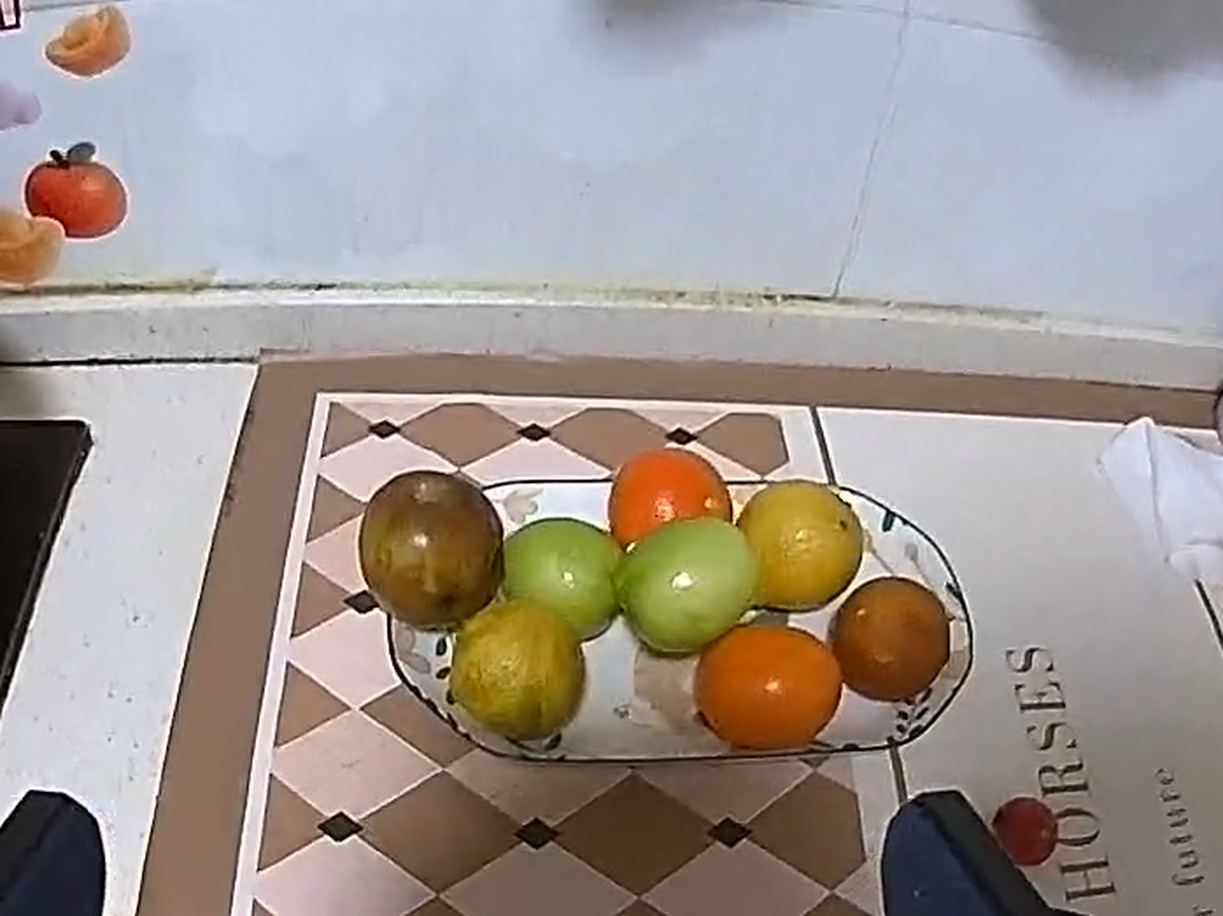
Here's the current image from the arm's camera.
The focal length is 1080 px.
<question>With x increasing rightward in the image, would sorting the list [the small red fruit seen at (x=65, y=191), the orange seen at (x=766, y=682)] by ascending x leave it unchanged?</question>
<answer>Yes</answer>
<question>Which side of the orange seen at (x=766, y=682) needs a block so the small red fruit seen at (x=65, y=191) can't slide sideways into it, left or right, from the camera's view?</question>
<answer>Left</answer>
